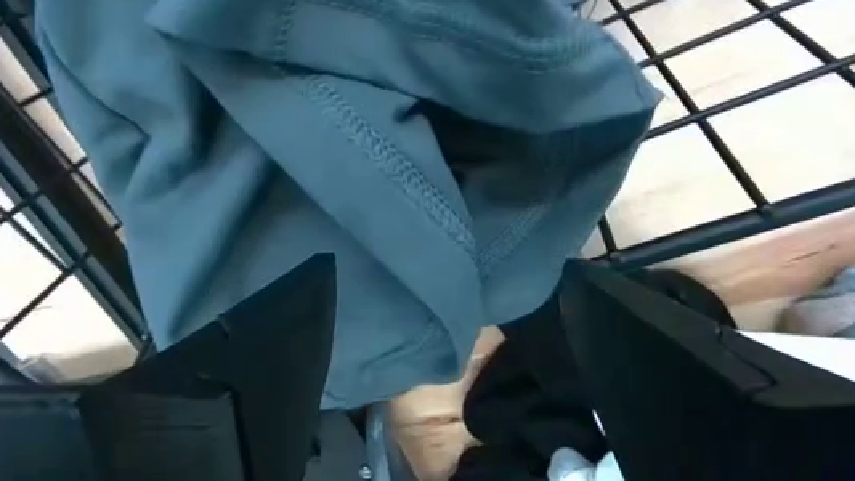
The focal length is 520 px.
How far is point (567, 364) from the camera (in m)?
0.262
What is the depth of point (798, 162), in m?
0.214
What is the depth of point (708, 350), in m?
0.066
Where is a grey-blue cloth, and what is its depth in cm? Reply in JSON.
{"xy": [368, 113], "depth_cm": 11.7}
